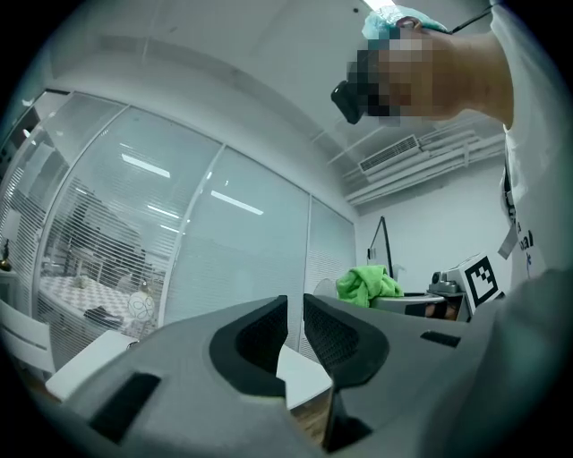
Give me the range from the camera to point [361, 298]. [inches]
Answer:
Point [361, 298] sits about 6.4 in away.
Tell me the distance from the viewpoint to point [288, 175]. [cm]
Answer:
Maybe 142.7 cm.
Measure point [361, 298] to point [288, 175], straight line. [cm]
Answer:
Straight line: 144.3 cm.
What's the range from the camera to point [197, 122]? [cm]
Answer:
Approximately 88.2 cm.
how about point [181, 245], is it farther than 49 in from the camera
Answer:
no
